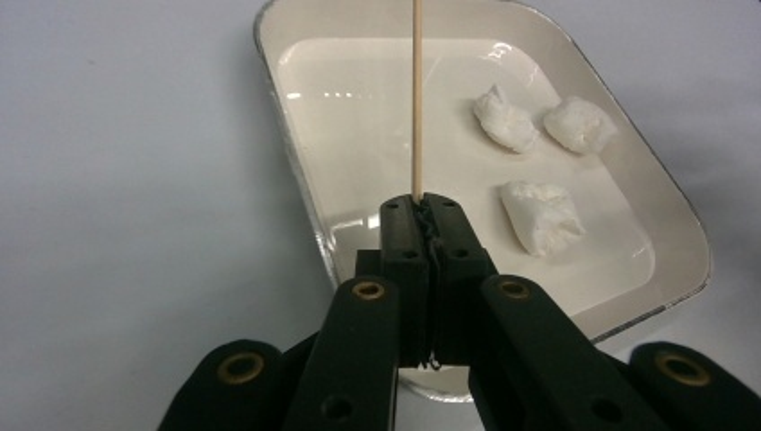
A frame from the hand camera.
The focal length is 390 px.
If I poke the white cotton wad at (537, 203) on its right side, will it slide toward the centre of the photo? yes
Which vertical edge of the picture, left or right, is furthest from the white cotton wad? left
